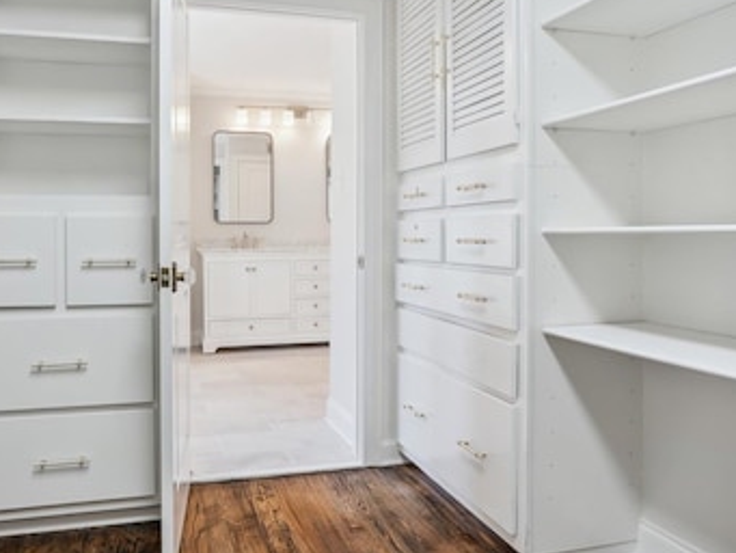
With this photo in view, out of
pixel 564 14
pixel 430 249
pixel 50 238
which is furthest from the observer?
pixel 430 249

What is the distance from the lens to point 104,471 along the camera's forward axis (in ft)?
7.51

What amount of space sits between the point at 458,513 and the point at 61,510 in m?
1.42

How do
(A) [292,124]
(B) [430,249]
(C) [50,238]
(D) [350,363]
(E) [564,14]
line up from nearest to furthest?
(E) [564,14], (C) [50,238], (B) [430,249], (D) [350,363], (A) [292,124]

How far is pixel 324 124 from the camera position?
620 centimetres

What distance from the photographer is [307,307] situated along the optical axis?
5.68 metres

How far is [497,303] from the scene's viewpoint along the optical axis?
213 cm

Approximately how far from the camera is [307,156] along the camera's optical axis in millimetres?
6182

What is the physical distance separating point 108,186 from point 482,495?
70.9 inches

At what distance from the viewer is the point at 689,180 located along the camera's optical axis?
191 centimetres

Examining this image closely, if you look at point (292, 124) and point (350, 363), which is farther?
point (292, 124)

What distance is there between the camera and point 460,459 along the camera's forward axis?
2404 mm

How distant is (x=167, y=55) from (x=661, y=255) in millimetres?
1616

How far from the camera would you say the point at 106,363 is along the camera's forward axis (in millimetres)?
2263

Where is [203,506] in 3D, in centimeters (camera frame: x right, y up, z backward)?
(-63, -86, -250)

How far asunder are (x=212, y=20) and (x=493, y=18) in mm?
2470

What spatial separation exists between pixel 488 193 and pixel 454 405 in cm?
80

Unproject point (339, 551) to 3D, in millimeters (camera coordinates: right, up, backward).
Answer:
(-97, -885, -2176)

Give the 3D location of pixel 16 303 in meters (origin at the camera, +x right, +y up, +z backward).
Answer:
(-1.21, -0.09, -2.16)

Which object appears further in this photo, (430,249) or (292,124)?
(292,124)

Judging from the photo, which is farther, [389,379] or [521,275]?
[389,379]

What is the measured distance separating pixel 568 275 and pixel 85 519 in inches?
73.9

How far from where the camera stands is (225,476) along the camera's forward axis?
9.07 ft
